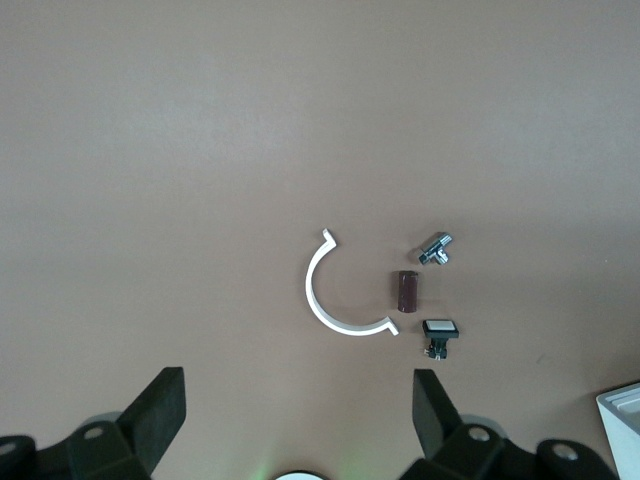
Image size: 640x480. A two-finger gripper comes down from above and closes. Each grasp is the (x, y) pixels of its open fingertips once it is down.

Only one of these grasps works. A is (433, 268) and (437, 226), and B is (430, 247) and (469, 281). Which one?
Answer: A

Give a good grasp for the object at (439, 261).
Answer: [[424, 237], [448, 263]]

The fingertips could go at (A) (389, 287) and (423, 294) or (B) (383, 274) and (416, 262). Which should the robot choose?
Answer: A

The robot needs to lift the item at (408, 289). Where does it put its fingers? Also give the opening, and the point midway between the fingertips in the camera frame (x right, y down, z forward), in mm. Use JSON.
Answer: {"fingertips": [[391, 289], [421, 289]], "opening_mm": 48, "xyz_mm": [132, 71, 613]}

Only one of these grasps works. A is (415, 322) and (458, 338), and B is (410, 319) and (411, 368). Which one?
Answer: A

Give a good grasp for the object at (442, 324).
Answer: [[436, 363], [439, 313]]

